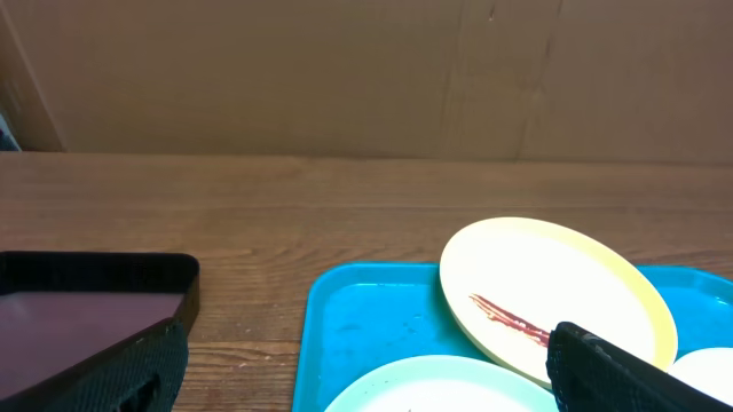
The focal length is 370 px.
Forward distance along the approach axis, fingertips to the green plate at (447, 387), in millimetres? 105 mm
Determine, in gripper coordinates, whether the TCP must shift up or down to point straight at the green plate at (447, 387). down
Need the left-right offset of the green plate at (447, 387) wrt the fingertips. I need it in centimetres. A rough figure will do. right: 6 cm
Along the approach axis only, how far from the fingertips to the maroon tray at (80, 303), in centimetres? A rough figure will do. 17 cm
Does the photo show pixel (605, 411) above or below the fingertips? below
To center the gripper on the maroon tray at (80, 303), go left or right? left
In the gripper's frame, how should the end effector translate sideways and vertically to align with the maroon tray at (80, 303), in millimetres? left: 243 mm; down: 139 mm
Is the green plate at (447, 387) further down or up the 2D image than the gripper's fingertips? down
